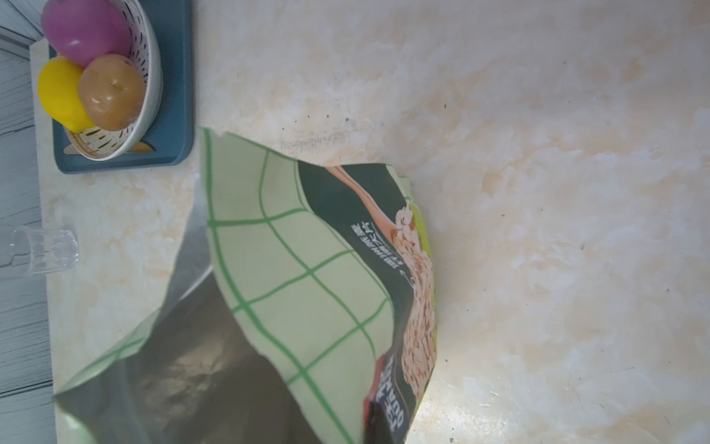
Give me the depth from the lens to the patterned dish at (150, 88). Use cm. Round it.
Approx. 36 cm
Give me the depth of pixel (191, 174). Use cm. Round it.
Approx. 39 cm
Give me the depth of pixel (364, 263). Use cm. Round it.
Approx. 11 cm
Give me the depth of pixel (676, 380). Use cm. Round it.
Approx. 18 cm
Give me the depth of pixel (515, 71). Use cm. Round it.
Approx. 23 cm
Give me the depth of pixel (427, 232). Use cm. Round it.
Approx. 26 cm
